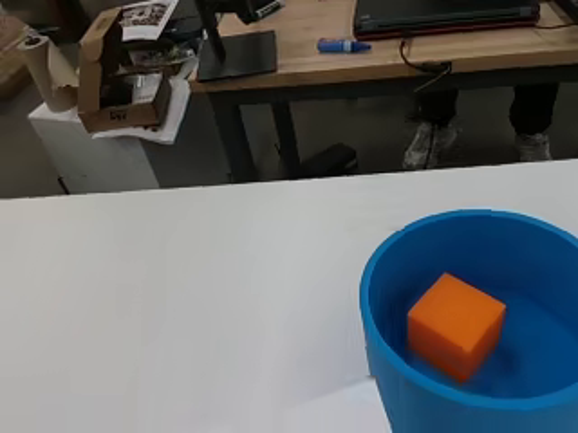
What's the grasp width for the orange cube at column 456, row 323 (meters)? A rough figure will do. 0.07 meters
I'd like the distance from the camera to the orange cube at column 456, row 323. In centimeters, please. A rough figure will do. 41 centimeters
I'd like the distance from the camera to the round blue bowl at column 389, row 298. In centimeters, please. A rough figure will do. 44 centimeters
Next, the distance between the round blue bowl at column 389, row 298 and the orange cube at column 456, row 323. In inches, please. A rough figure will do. 2 inches
